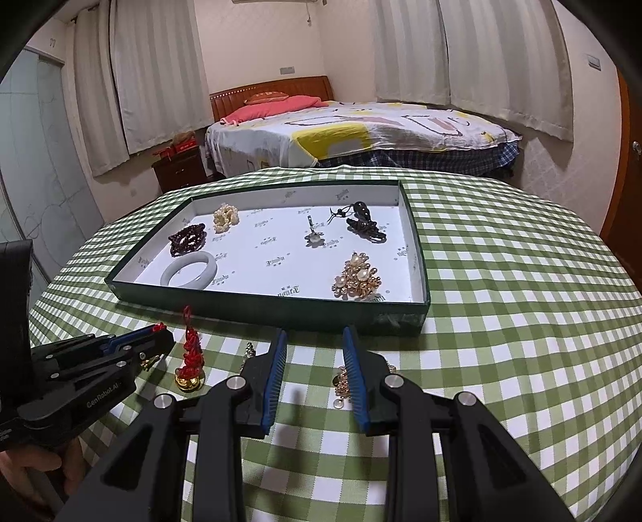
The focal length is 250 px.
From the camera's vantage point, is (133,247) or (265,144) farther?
(265,144)

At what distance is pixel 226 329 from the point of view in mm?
189

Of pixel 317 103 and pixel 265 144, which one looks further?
pixel 317 103

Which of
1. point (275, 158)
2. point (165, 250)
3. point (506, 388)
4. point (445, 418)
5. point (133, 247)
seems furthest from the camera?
point (275, 158)

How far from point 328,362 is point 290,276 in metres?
0.09

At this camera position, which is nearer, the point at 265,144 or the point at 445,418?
the point at 445,418

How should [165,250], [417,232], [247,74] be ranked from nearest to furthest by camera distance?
[417,232]
[165,250]
[247,74]

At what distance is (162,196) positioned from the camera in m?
0.64

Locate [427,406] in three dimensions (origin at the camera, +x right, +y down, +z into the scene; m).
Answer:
(0.033, 0.038, 0.059)

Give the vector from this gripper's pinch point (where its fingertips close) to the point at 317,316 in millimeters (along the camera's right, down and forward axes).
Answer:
(2, -9, 34)

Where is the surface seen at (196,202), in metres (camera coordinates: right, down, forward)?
(-0.197, -0.123, 0.367)

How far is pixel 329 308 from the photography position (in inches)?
6.04

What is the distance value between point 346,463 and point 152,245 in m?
0.34

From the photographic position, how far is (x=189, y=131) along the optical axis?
5.989ft

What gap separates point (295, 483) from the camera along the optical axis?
97mm

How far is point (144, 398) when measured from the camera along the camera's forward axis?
0.14 m

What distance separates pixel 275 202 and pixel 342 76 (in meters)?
2.71

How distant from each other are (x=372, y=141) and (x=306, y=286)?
56.2cm

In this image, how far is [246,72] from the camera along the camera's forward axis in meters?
1.86

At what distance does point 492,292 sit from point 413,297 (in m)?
0.08

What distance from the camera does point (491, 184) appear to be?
39.4cm

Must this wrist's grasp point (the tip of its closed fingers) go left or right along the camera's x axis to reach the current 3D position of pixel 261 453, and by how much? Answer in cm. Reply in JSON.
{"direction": "left", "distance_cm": 3.1}

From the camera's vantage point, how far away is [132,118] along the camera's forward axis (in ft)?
4.76

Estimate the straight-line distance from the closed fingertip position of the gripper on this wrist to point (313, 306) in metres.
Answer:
0.03

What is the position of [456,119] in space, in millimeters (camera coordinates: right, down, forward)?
(732, -793, 905)

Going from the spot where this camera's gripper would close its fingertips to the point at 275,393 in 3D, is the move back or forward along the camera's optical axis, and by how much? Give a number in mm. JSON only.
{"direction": "back", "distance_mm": 48}

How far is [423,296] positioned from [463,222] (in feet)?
0.59
